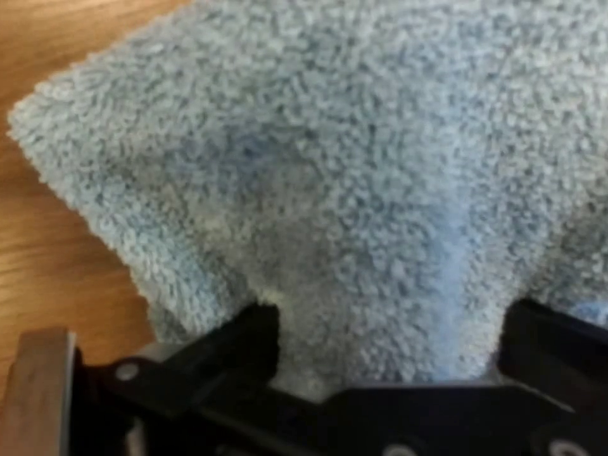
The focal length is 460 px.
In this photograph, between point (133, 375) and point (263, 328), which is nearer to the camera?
point (133, 375)

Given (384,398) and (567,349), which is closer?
(384,398)

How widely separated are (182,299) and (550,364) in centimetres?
9.4

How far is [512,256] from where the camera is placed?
126 millimetres

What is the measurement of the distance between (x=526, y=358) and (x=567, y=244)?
3.2 cm

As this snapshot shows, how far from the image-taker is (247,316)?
12.2 cm

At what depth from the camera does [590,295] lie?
0.122 meters

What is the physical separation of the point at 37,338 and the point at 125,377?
24 mm

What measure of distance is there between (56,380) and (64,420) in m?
0.011

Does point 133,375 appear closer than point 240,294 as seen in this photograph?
Yes

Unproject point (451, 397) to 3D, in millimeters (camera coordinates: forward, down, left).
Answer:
(88, 32, -28)

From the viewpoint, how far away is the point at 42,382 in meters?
0.087

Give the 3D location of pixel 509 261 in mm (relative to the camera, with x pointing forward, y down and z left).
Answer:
(126, 9, -55)

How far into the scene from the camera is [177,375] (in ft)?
0.301

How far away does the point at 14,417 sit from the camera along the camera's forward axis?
80 millimetres

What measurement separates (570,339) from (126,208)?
11.2cm

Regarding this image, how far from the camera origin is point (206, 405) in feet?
0.271

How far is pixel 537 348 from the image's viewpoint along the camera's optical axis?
11.9cm

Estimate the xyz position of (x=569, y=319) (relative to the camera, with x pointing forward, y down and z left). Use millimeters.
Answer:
(115, 23, -66)

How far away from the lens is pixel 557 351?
0.114 metres

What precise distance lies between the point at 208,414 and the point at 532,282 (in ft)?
0.308
